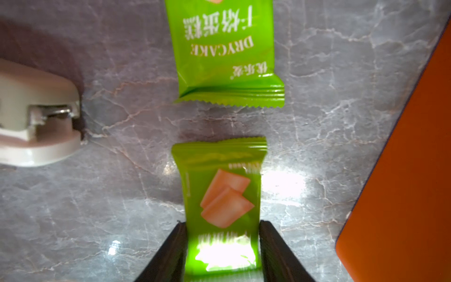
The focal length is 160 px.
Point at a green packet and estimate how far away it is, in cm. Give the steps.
Pixel: (221, 34)
Opposite edges: (174, 53), (274, 53)
Size in the image = 274 - 174 = 100 px
True size ≈ 4.3 cm
Distance from the camera = focal length × true size / size in the image = 160 × 4.3 / 100 = 6.9 cm
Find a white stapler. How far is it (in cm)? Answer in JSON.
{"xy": [40, 99], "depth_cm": 6.5}
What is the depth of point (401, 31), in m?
0.079
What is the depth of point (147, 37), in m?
0.079
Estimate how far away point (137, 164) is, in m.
0.100
